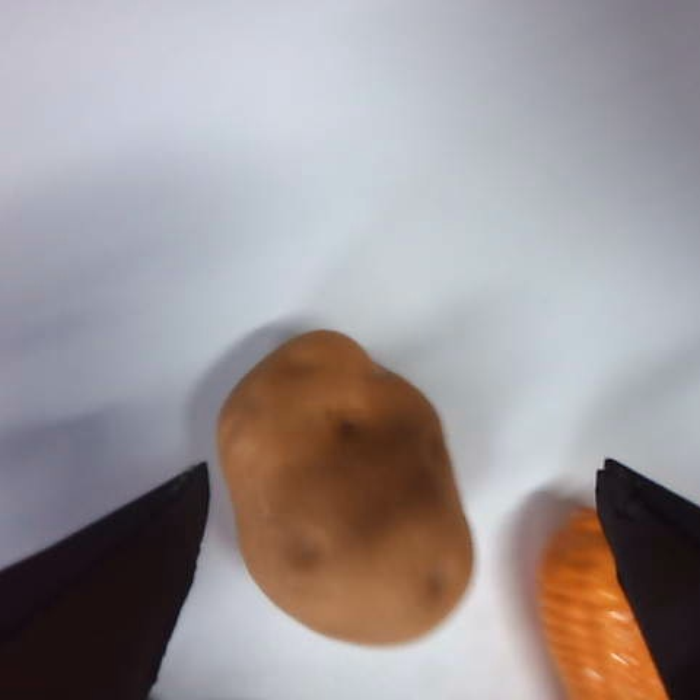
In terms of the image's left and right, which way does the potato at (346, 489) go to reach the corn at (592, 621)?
Right.

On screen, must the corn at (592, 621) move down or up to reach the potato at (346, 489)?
Up.

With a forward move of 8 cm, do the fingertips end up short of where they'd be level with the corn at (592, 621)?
No.

